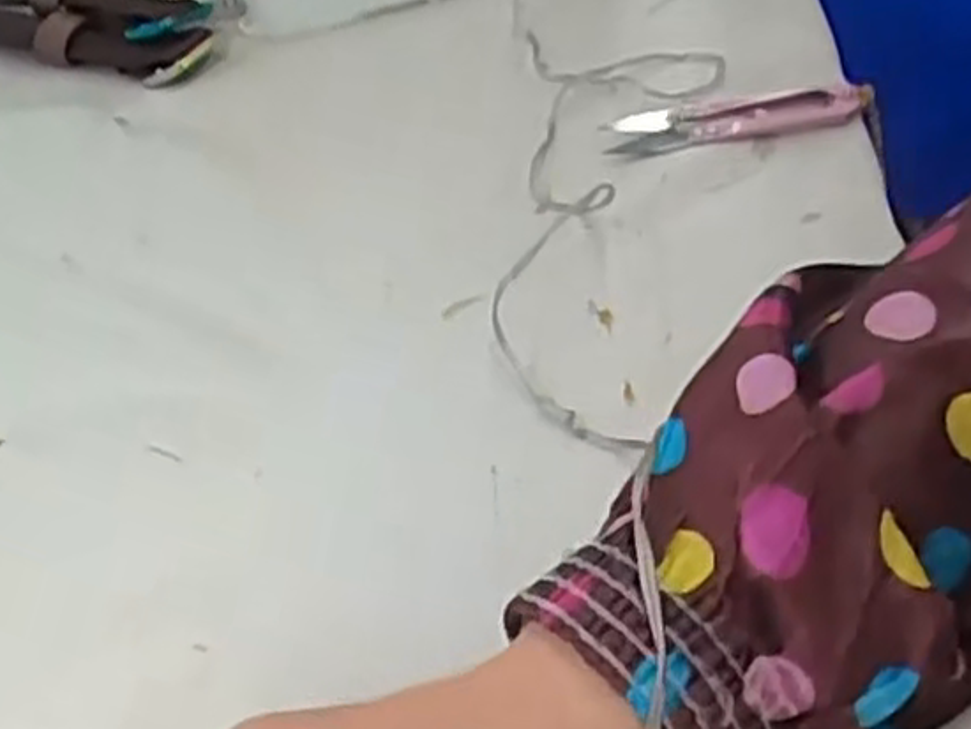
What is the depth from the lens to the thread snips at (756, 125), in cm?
48.1
